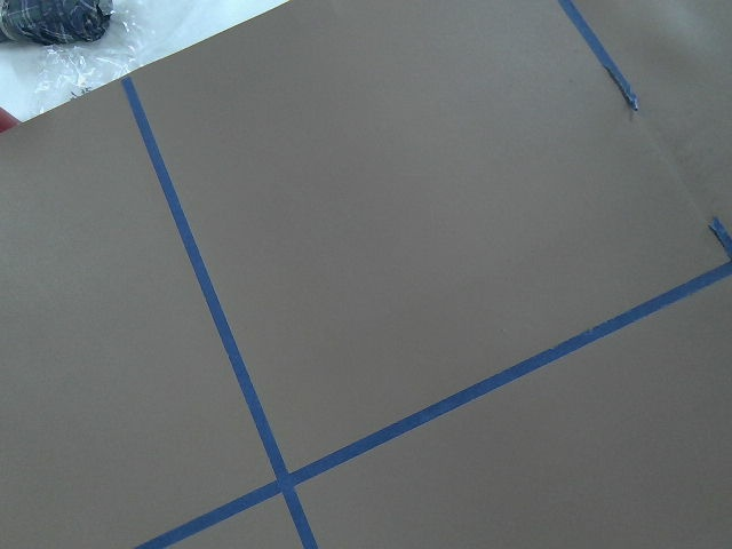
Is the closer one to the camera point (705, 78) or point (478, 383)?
point (478, 383)

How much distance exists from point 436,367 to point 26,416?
1.110 ft

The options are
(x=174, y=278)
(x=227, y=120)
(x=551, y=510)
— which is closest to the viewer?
(x=551, y=510)

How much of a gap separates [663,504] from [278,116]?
44.3 cm

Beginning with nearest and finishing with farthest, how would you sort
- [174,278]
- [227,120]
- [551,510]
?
1. [551,510]
2. [174,278]
3. [227,120]

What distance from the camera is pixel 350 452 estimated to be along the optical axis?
0.413m

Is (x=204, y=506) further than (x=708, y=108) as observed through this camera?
No

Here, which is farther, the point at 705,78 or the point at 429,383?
the point at 705,78

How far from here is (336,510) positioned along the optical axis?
0.404 m

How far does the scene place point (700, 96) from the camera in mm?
458

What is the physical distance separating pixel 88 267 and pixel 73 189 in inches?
3.02

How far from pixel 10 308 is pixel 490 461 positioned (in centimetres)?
42.1

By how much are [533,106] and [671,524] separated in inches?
13.71

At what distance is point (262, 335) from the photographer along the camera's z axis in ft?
1.438

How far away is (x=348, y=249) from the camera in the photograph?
45.0 centimetres

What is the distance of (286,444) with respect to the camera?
417 mm

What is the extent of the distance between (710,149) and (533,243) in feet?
0.565

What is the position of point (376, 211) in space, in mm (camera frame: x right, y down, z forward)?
(9, -57, 456)

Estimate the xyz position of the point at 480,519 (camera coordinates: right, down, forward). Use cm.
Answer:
(8.5, 18.0, 39.6)

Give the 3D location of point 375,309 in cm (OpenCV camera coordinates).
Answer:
(0.8, 2.6, 43.7)

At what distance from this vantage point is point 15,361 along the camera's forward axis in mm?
448

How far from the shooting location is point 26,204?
1.578 ft

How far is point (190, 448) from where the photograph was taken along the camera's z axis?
422 millimetres
